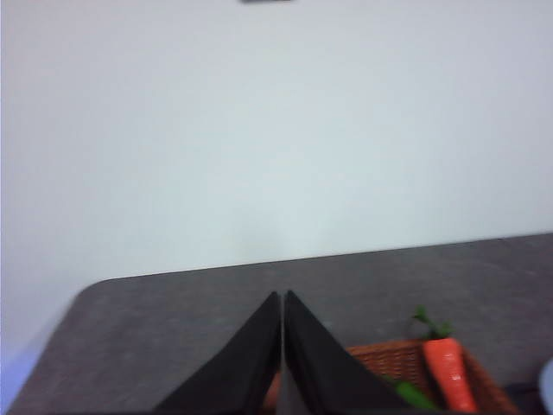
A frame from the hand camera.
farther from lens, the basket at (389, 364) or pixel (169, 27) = pixel (169, 27)
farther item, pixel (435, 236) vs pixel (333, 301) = pixel (435, 236)
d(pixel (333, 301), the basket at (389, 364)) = 19.8 cm
